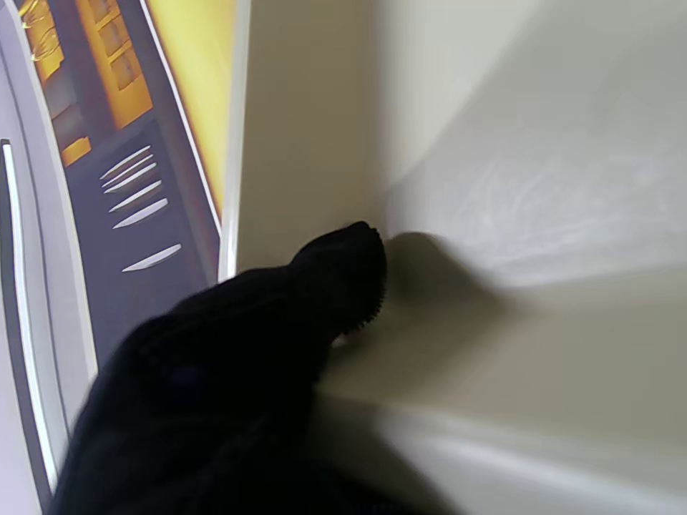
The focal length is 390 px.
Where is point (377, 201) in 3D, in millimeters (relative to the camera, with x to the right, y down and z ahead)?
(10, -17, 120)

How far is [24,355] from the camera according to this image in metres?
0.336

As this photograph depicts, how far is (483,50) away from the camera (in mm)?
106

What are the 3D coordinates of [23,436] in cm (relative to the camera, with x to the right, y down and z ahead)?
(-29.3, 16.4, 33.3)

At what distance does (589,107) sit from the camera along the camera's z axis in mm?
92

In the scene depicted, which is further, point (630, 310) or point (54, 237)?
point (54, 237)

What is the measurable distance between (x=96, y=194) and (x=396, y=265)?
0.553m

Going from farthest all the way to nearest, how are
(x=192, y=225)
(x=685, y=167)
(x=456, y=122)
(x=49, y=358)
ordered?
(x=192, y=225)
(x=49, y=358)
(x=456, y=122)
(x=685, y=167)

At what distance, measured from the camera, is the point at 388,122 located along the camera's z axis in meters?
0.119

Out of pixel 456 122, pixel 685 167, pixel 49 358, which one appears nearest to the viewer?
pixel 685 167

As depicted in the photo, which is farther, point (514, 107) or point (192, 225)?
point (192, 225)

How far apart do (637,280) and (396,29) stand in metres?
0.092

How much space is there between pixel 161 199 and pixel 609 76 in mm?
487

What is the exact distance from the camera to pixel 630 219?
8.8cm

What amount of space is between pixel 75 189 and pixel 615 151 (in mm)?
644

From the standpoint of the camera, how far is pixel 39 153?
580 millimetres

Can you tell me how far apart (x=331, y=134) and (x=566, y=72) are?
0.060 m

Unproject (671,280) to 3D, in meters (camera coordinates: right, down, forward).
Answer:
(0.067, 0.005, 0.083)

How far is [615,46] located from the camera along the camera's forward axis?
0.091m

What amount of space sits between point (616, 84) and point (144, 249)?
0.501 m

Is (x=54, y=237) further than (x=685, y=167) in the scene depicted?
Yes

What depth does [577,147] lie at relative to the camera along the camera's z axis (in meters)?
0.093

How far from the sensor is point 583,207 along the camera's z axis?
0.092 m
